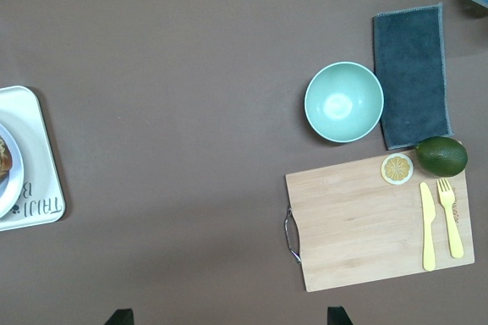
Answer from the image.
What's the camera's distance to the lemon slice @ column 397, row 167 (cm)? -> Somewhere near 60.2 centimetres.
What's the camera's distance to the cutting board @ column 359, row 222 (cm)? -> Somewhere near 62.1 centimetres.
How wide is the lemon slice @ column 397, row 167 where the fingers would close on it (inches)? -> About 2.3 inches across.
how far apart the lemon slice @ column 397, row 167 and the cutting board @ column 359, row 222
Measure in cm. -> I get 12.3 centimetres.
